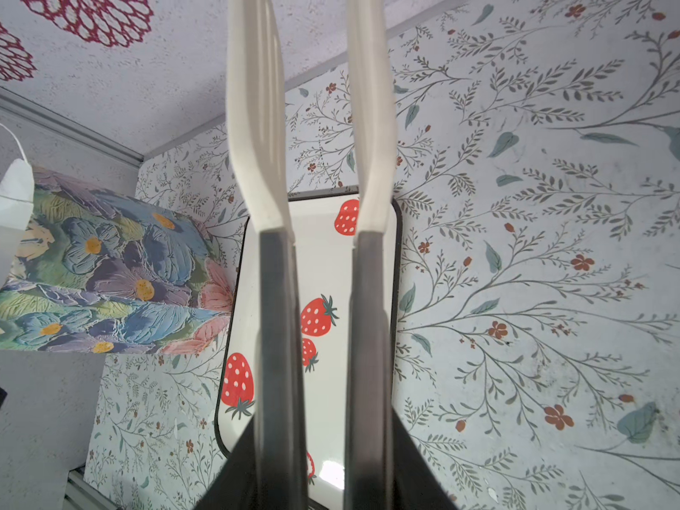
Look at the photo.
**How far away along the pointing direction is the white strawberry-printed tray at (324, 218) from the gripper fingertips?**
0.320m

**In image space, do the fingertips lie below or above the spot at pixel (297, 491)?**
above

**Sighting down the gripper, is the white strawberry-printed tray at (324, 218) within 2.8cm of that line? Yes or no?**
no

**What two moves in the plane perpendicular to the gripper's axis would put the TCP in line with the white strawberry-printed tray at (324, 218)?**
right 0.003m and down 0.060m

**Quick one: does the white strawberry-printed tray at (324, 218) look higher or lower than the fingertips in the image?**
higher

